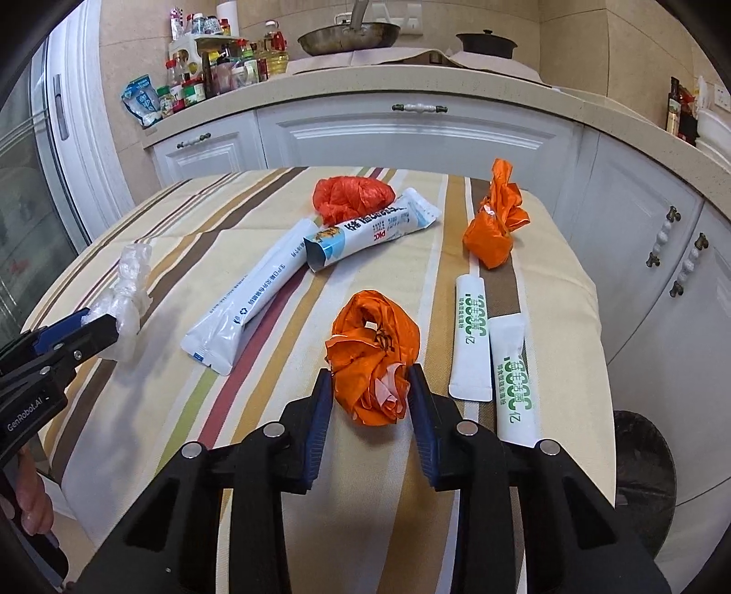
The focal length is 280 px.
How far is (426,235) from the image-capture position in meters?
0.239

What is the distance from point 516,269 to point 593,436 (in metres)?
0.140

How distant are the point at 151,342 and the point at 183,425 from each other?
0.087m

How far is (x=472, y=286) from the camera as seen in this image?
0.577 feet

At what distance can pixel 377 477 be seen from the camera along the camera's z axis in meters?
0.108

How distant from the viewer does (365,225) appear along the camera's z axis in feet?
0.640

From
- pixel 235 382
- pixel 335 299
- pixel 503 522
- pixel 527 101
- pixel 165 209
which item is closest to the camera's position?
pixel 503 522

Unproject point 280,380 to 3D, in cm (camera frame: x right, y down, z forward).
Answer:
(-4.9, 4.0, 14.5)

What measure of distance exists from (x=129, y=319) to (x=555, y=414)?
0.804 feet

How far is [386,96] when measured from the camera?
0.476 metres

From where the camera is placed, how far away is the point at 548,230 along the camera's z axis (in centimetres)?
25.0

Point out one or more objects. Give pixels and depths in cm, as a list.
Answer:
- crumpled orange plastic bag (372, 361): 10.8 cm

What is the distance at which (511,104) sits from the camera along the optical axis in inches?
17.24

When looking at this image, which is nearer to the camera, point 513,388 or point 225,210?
point 513,388

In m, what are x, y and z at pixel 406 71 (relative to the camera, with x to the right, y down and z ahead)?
(0.077, -0.484, 0.419)

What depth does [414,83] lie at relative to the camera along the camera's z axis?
1.438 ft

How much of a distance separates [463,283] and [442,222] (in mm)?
101
